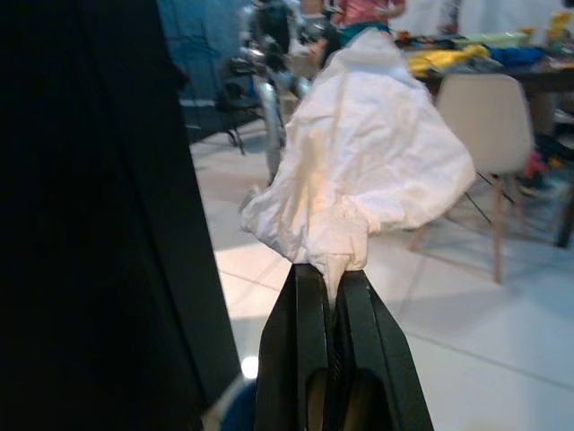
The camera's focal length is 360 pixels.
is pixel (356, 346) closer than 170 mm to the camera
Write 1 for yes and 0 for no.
1
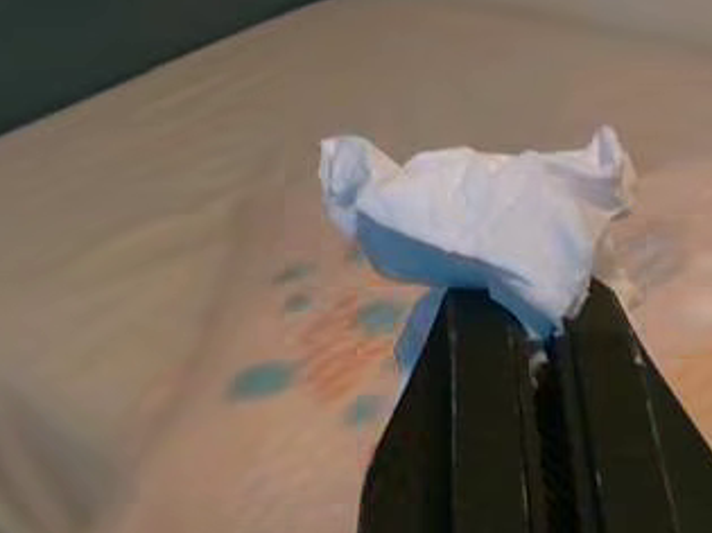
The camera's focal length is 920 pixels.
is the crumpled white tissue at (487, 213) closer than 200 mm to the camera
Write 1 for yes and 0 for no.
1
